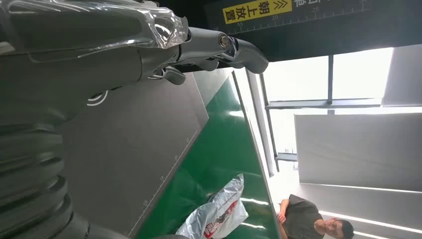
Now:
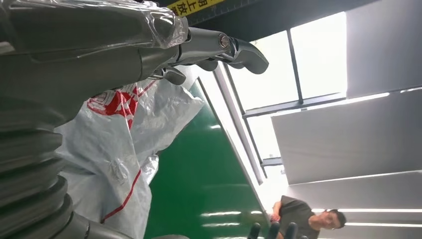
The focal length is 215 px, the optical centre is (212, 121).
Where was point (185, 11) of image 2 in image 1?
[243, 16]
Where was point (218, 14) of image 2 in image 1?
[278, 25]
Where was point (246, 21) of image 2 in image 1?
[308, 37]
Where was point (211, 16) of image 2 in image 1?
[270, 26]
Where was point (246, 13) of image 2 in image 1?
[310, 28]
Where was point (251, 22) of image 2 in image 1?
[313, 39]
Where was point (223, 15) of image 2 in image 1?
[283, 26]
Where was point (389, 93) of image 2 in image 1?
out of view
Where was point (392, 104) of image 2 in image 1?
out of view
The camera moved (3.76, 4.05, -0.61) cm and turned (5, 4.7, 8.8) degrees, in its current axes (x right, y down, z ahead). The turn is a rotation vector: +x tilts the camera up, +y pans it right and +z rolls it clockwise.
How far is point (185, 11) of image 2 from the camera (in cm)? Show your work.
In image 1: (243, 16)
Lens distortion: small
Corrected for the turn = (243, 16) rotated by (-5, -4.7, -8.8) degrees = (210, 37)
Parallax in y = 37 − 11 = 26 px
Pixels from centre = 37 − 121 = -84 px
Depth = (focal length × move down − pixels from centre × move ahead) ÷ parallax = (215 × 4.05 − (-84) × (-0.61)) ÷ 26 = (870.75 − 51.24) ÷ 26 = 819.51 ÷ 26 = 31.5 cm
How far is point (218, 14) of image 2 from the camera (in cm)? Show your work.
In image 1: (278, 25)
Lens distortion: small
Corrected for the turn = (278, 25) rotated by (-5, -4.7, -8.8) degrees = (244, 41)
Parallax in y = 41 − 14 = 27 px
Pixels from centre = 41 − 121 = -80 px
Depth = (focal length × move down − pixels from centre × move ahead) ÷ parallax = (215 × 4.05 − (-80) × (-0.61)) ÷ 27 = (870.75 − 48.8) ÷ 27 = 821.95 ÷ 27 = 30.4 cm
